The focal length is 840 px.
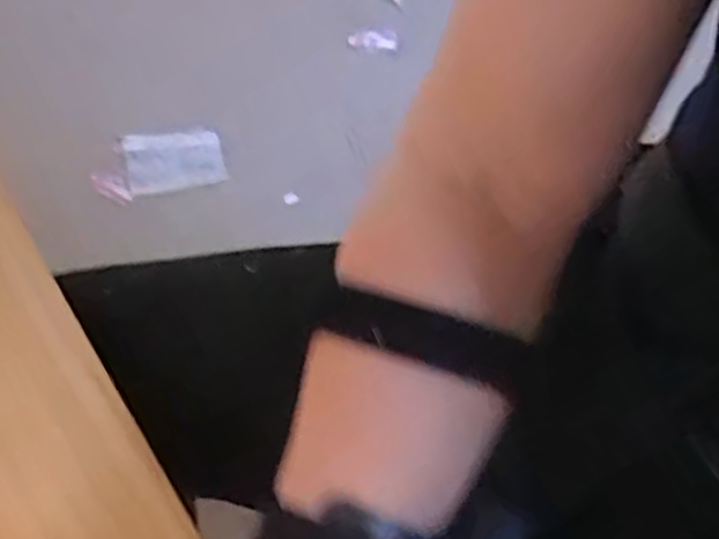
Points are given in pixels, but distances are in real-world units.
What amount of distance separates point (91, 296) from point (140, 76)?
37.15 inches

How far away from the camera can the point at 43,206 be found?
54.43 inches

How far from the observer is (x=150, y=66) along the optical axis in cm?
137.1

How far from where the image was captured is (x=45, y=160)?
133.8cm

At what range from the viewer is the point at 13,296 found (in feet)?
1.66

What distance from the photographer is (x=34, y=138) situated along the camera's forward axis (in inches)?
51.40

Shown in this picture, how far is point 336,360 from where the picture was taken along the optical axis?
0.969ft

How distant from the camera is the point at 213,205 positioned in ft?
5.09

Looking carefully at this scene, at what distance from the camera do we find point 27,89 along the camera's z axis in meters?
1.25

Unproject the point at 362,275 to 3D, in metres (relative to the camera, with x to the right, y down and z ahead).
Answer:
(0.000, 0.003, 0.305)

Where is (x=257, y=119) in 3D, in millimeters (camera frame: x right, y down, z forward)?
(-192, -264, 1552)

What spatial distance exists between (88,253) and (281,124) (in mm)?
426

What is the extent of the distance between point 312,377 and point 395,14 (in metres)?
1.57

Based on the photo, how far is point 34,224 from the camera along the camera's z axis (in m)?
1.38

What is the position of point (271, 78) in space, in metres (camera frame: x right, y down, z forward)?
(-0.166, -0.336, 1.555)
